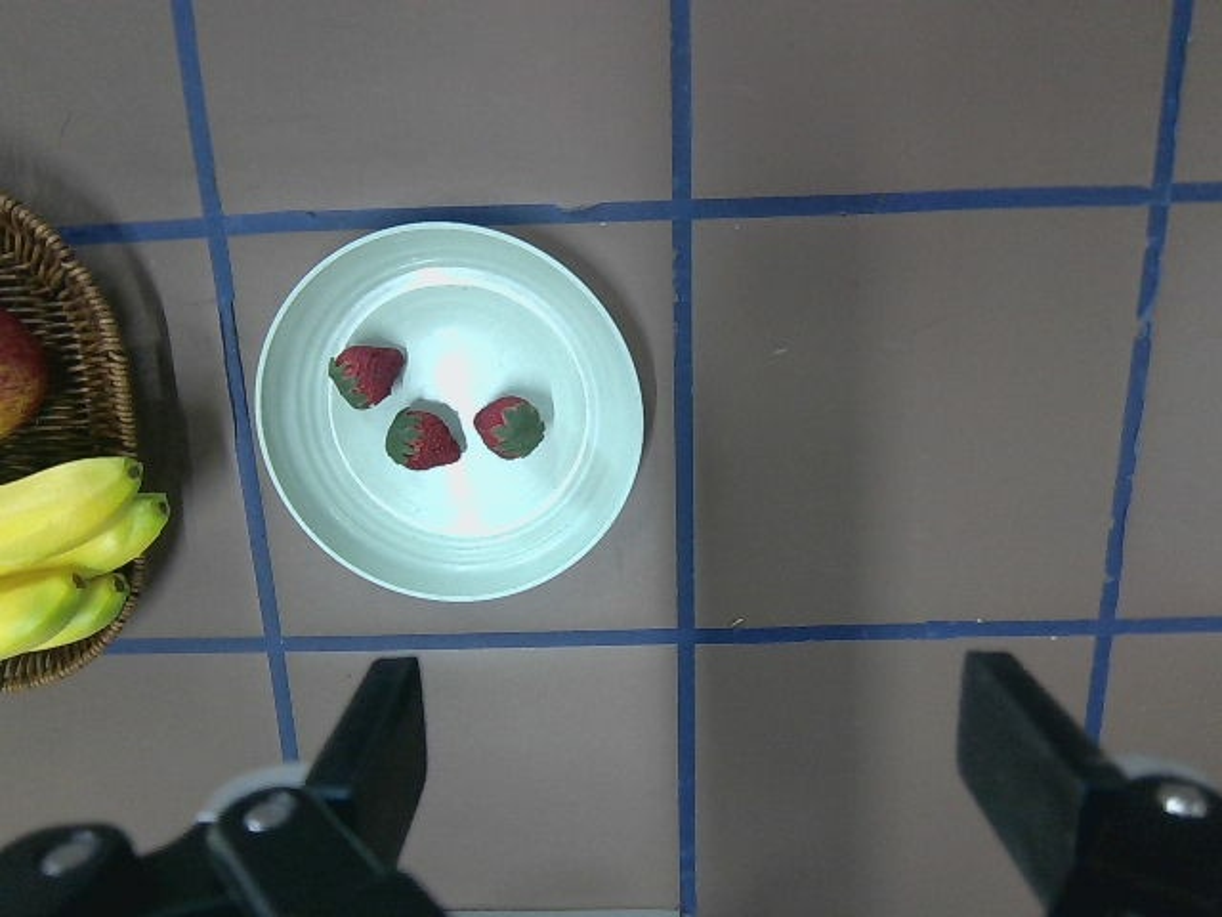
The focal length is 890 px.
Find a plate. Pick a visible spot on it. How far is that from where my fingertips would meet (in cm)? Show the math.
Where the fingertips would meet: at (690, 672), depth ≈ 15.9 cm
Plate: at (489, 319), depth ≈ 46.1 cm
Forward = object depth − fingertip depth = 46.1 − 15.9 = 30.2 cm
Right of the fingertips ≈ -8.2 cm
Down from the fingertips ≈ -10.8 cm
Total distance = √(forward² + right² + down²) = √(30.2² + (-8.2)² + (-10.8)²) = 33.1 cm
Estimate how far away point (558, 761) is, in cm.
53.6
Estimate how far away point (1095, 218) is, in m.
0.448
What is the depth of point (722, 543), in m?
0.498
